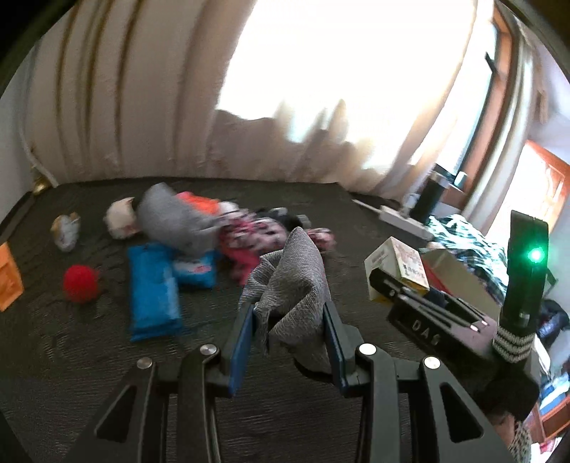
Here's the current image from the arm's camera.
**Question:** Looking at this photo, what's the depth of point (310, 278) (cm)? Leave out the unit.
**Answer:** 11.3

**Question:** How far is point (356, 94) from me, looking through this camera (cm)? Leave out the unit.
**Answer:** 41.6

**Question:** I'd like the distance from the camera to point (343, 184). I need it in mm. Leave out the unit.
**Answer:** 590

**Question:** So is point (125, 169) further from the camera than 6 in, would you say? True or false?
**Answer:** true

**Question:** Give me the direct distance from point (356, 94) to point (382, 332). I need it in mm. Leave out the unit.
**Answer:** 513

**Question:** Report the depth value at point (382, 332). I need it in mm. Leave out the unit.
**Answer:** 244

